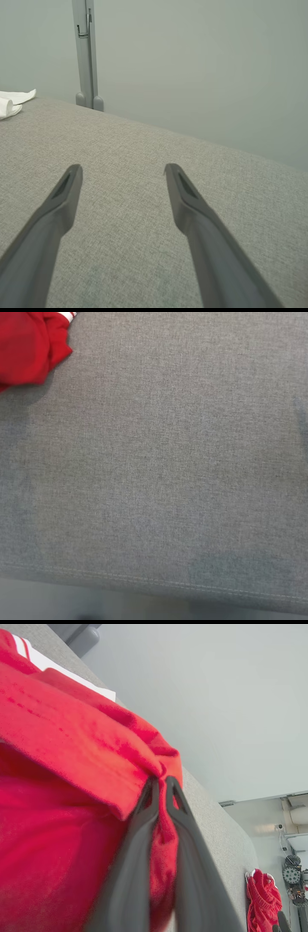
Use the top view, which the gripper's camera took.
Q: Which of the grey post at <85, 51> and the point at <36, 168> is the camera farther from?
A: The grey post at <85, 51>
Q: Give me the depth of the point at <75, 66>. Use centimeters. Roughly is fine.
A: About 66 cm
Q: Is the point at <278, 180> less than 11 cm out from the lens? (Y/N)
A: N
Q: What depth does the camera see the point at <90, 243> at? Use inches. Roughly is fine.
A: About 6 in
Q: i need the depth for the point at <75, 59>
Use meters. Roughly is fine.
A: About 0.65 m
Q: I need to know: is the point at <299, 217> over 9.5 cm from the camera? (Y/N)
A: Y
